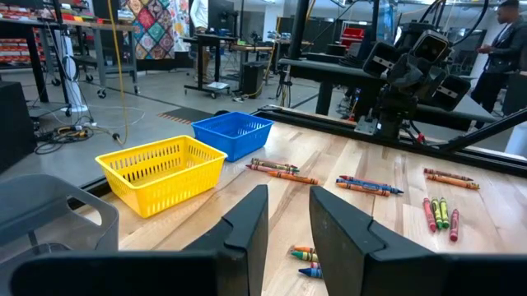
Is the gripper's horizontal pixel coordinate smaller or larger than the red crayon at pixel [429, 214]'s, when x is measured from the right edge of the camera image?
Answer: larger
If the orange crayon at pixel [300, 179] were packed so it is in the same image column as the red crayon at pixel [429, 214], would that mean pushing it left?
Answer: no
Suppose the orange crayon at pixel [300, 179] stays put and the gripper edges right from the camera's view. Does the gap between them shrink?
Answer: yes
